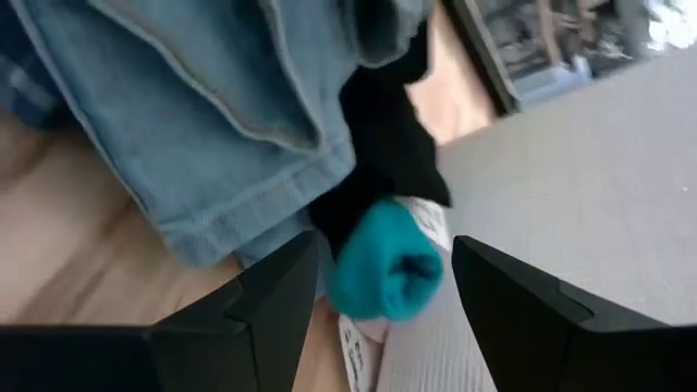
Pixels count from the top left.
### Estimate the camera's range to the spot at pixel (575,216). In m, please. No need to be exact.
About 0.19 m.

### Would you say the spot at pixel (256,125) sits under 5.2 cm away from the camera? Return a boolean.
False

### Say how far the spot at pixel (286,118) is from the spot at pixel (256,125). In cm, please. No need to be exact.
About 1 cm.

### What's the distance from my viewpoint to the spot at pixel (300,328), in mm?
About 94 mm.

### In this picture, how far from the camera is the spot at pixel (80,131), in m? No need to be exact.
About 0.13 m.

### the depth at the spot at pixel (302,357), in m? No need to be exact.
About 0.18 m.

